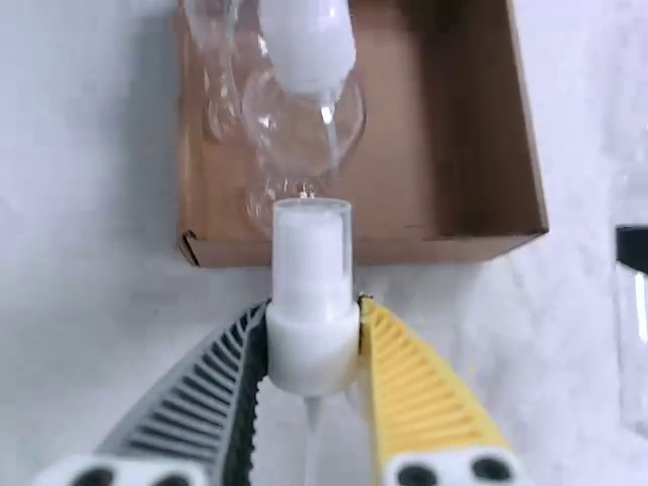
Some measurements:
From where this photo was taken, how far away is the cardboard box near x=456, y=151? Approximately 27.2 cm.
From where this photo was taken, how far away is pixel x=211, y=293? Approximately 22.2 cm.
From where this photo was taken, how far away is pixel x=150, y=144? Approximately 23.6 cm.
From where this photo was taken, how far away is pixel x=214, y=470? Approximately 7.7 cm.
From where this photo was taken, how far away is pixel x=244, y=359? Approximately 10.3 cm.
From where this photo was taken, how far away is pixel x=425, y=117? Approximately 27.5 cm.
